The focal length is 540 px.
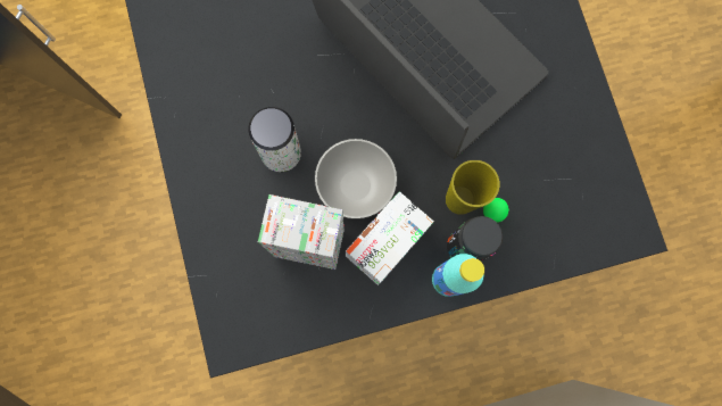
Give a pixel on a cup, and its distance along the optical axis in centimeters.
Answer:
(472, 187), 88.3 centimeters

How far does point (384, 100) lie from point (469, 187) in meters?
0.20

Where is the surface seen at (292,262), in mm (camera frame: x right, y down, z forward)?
(-109, 95, 871)

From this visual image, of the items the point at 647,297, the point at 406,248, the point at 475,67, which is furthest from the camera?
the point at 647,297

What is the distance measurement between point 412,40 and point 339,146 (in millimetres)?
235

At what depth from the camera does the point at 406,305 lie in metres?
0.86

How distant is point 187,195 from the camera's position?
35.05 inches

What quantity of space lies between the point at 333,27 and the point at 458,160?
0.30 meters

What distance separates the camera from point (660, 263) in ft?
4.99

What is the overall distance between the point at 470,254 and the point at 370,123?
0.29 meters

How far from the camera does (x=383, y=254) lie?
80.8 centimetres

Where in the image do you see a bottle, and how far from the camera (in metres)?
[458,275], 0.725 metres

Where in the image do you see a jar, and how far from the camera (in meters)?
[475, 238], 0.766 meters

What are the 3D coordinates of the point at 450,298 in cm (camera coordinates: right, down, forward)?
(14.4, 15.3, 86.5)

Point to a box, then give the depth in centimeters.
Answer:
(301, 231), 71.2 centimeters

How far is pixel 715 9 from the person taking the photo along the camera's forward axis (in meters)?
1.69

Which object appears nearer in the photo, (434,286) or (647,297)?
(434,286)

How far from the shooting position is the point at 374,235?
0.81 metres

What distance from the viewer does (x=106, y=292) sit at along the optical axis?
146.7 centimetres

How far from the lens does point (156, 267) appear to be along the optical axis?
1.49 meters
